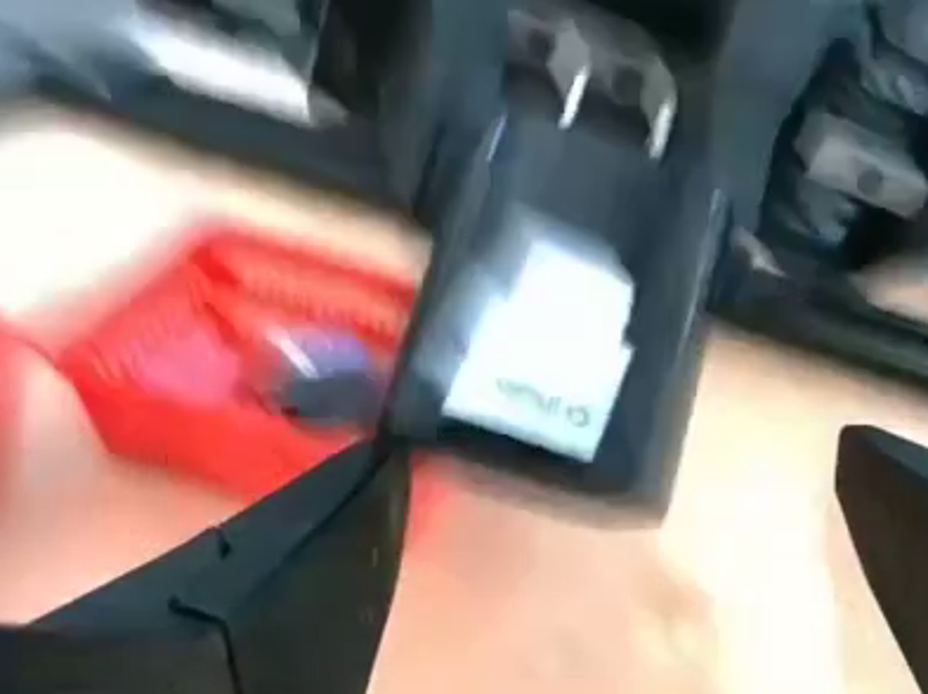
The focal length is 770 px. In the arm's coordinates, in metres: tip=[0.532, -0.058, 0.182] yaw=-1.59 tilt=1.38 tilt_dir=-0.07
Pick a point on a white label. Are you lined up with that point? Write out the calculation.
White label: at (544, 369)
Spot straight below the gripper: (622, 452)
Offset right in the image ≈ -0.014 m
Offset up in the image ≈ 0.000 m
Image right, in the arm's axes = (cos(yaw), sin(yaw)) = (cos(-1.59), sin(-1.59)) = (-0.019, -1.000)
Image up, in the arm's axes = (-sin(yaw), cos(yaw)) = (1.000, -0.019)
Move = offset right × image right + offset up × image up = -0.014 × (-0.019, -1.000) + 0.000 × (1.000, -0.019) = (0.000, 0.014) m
New position = tip + move = (0.532, -0.058) + (0.000, 0.014) = (0.532, -0.044) m
Length of the move = √(0.000² + 0.014²) = 0.014 m
Lined up (within 0.02 m)? 0.014 < 0.02, so yes
